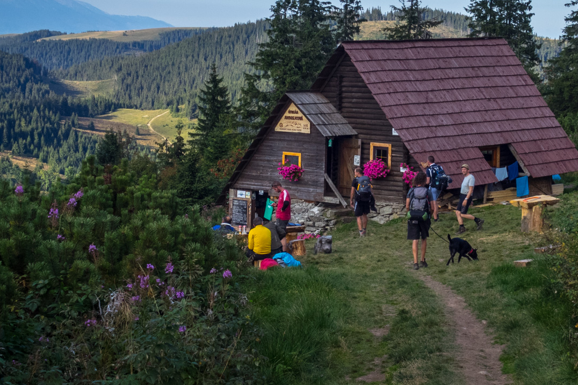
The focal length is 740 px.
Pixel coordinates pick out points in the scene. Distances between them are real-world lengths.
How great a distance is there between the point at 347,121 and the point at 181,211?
1459 centimetres

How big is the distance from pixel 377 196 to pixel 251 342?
18472 millimetres

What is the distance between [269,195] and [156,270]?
1955 cm

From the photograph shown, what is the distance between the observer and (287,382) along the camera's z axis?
293 inches

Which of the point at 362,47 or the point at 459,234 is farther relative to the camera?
the point at 362,47

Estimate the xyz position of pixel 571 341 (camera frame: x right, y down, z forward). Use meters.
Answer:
(3.01, 1.59, 7.72)

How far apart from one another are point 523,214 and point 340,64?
1106cm

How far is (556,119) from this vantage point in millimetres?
29507

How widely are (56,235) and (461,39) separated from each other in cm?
2395

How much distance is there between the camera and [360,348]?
9.26 metres

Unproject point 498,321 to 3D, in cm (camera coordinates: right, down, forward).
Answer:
(287, 178, 999)

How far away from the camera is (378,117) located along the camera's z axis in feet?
85.6

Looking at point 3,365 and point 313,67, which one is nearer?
point 3,365

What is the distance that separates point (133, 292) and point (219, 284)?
4.34 feet

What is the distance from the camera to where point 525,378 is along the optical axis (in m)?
7.68

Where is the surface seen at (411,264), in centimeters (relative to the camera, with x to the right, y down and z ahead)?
(253, 149, 1517)

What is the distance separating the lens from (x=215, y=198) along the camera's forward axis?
140ft

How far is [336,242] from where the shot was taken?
20.5 metres

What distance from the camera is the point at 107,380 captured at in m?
5.33

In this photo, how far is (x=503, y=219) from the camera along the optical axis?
65.4 feet

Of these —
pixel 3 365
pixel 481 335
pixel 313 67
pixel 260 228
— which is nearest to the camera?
pixel 3 365

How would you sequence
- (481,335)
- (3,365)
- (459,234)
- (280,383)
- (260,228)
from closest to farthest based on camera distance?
(3,365) < (280,383) < (481,335) < (260,228) < (459,234)

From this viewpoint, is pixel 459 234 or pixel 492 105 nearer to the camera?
pixel 459 234
